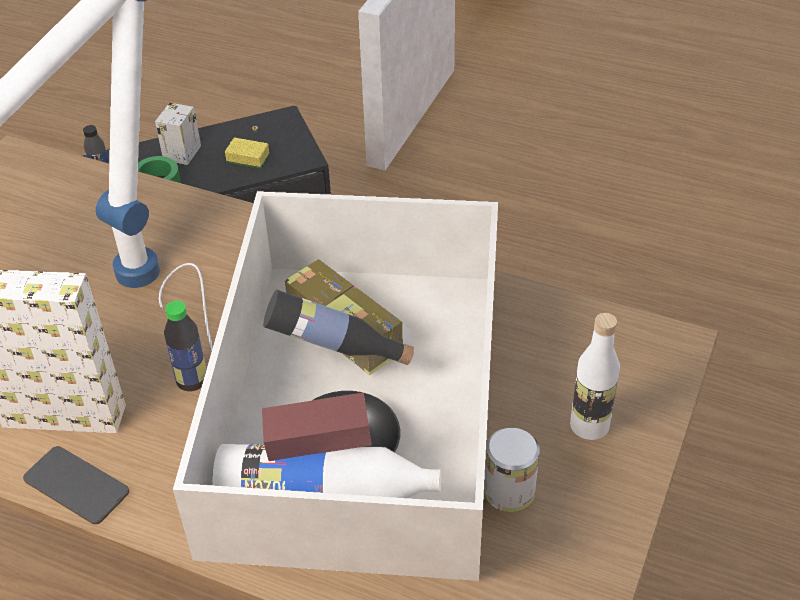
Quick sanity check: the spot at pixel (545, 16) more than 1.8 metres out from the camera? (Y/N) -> Y
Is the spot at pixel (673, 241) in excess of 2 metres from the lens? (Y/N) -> Y
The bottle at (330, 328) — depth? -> I'd say 1.7 metres.
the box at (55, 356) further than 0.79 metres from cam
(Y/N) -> Y
